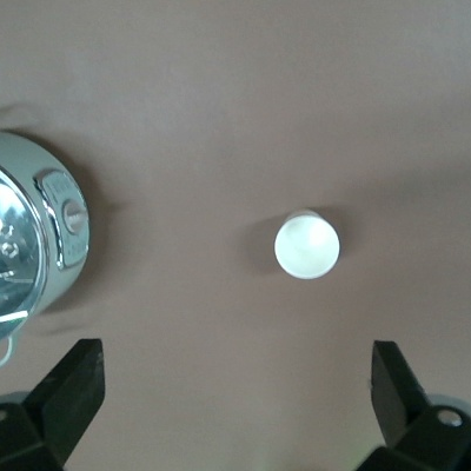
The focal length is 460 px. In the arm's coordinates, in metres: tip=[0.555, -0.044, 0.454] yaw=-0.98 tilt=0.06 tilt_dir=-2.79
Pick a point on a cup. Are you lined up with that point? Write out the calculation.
Cup: pixel (307, 246)
Spot straight below the gripper: (263, 189)
Offset right in the image ≈ 0.053 m
Offset up in the image ≈ -0.056 m
Image right, in the arm's axes = (cos(yaw), sin(yaw)) = (cos(-0.98), sin(-0.98)) = (0.557, -0.830)
Image up, in the arm's axes = (-sin(yaw), cos(yaw)) = (0.830, 0.557)
Move = offset right × image right + offset up × image up = 0.053 × (0.557, -0.830) + (-0.056) × (0.830, 0.557) = (-0.017, -0.075) m
Goal = tip + move = (0.555, -0.044) + (-0.017, -0.075) = (0.538, -0.119) m
Length of the move = √((-0.017)² + (-0.075)²) = 0.077 m
Lined up (within 0.02 m)? 0.077 ≥ 0.02, so no
